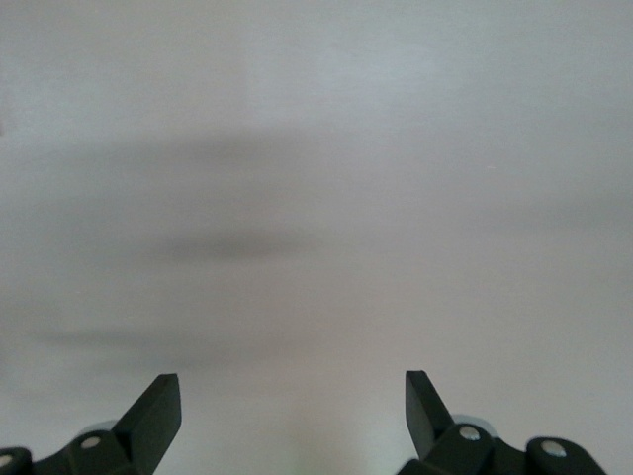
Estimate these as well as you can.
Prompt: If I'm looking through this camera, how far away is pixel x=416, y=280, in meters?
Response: 0.479

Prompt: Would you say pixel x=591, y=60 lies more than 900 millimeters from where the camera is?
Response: no

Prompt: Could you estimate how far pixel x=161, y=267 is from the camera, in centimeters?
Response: 46.4

